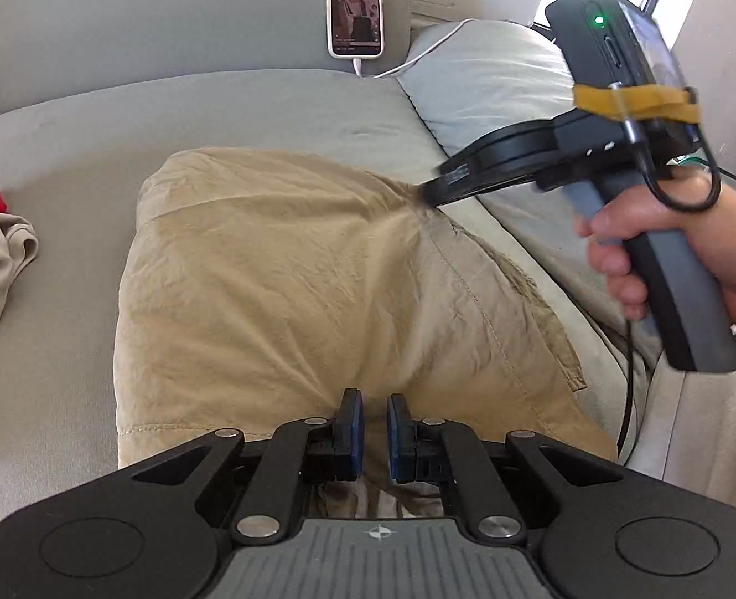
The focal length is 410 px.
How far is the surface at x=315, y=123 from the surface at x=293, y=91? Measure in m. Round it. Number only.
0.10

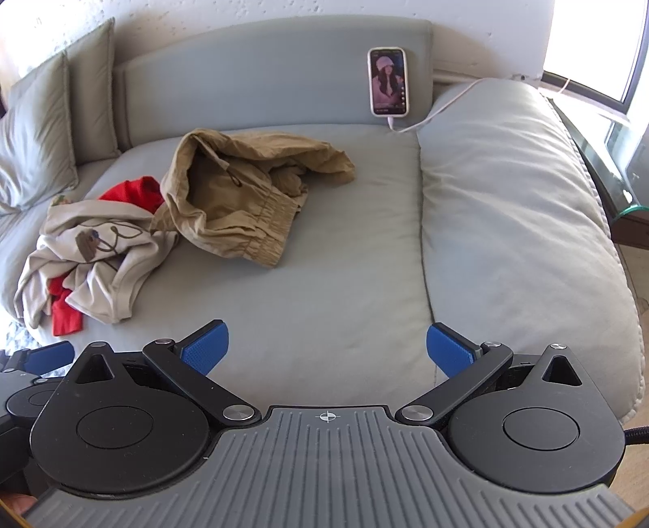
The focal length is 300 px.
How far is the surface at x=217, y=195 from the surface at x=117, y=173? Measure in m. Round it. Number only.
0.52

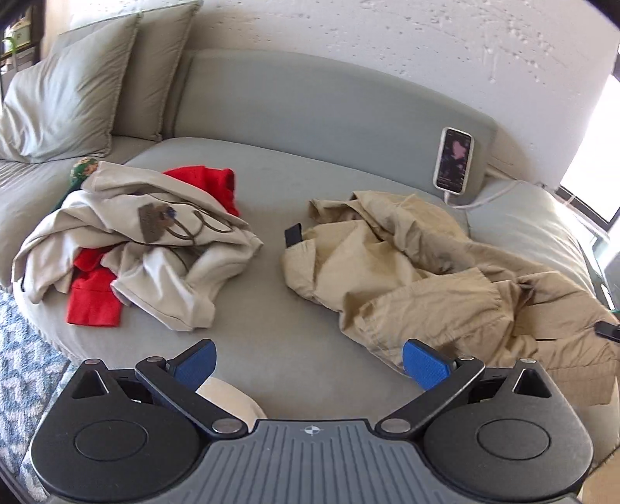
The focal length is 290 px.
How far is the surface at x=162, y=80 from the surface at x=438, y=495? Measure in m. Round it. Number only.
0.94

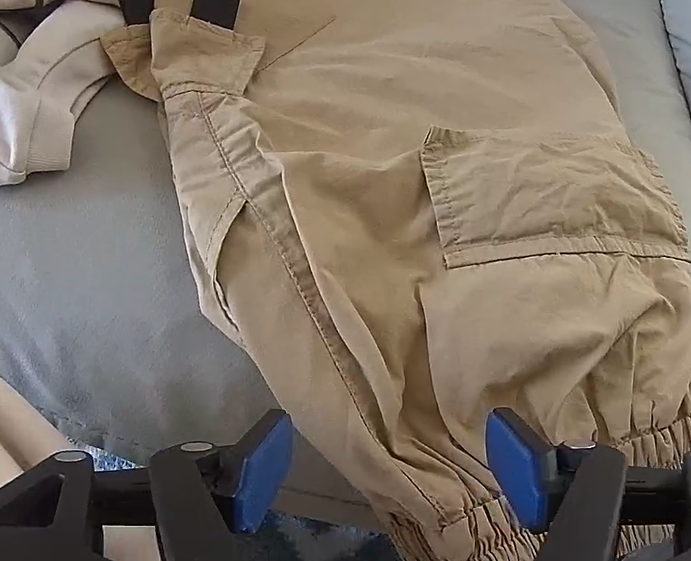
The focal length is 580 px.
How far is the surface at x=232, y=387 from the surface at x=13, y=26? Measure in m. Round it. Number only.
0.23

